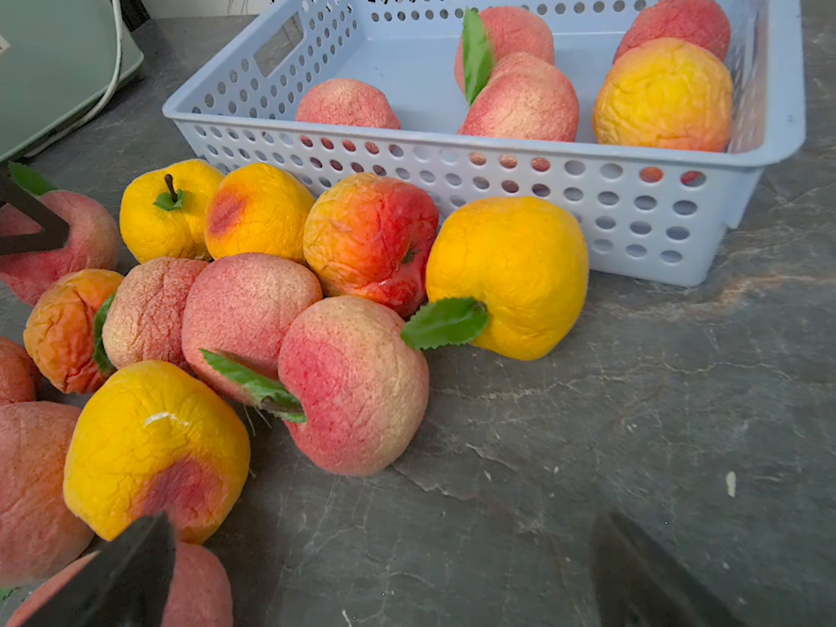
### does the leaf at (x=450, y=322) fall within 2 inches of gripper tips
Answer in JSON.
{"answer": false}

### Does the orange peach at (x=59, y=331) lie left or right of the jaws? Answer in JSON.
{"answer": "left"}

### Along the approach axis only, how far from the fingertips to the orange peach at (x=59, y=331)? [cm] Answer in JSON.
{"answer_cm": 15.1}

